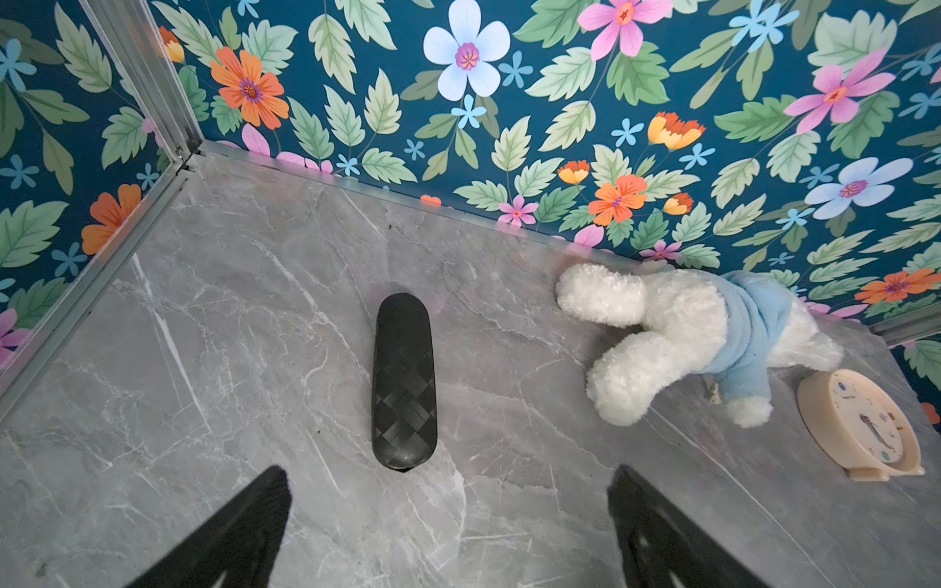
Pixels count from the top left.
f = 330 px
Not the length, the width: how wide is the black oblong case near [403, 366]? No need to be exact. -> Around 59 mm, I'd say.
